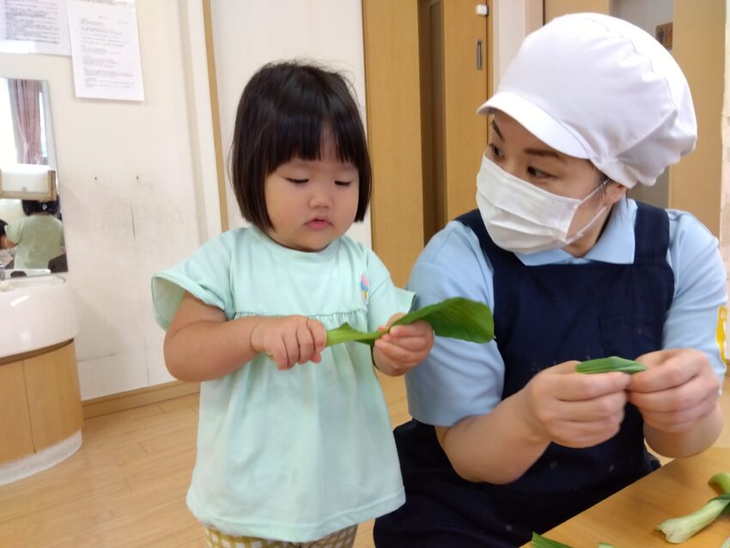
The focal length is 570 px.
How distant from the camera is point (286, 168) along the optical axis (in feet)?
2.64

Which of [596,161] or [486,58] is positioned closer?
[596,161]

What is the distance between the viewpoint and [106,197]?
7.76ft

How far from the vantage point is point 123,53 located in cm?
233

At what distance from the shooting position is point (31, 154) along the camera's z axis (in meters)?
2.19

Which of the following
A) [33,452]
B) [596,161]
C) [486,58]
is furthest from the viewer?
[486,58]

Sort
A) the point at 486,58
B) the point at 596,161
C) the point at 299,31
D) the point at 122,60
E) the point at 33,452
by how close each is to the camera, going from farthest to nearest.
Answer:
the point at 486,58 > the point at 299,31 > the point at 122,60 > the point at 33,452 > the point at 596,161

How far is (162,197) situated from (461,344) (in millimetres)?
2045

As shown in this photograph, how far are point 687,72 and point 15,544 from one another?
129 inches

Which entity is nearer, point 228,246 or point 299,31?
point 228,246

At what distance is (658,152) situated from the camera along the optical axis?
2.49 ft

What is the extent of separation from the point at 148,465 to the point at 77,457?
30 cm

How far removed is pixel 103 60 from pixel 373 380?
6.72 ft

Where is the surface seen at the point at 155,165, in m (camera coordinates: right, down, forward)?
(-0.90, -0.47, 2.46)

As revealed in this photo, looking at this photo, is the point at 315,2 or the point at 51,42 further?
the point at 315,2

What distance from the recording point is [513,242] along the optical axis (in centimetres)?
82

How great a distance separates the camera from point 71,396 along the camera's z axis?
2.03 meters

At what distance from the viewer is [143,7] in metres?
2.37

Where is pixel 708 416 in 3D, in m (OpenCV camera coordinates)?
(0.42, 0.17, 0.69)

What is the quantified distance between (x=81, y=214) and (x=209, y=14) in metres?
1.00

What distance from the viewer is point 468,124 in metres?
3.49

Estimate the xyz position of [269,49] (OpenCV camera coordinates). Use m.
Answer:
(-0.45, -1.06, 2.69)

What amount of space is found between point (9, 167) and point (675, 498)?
2.36m
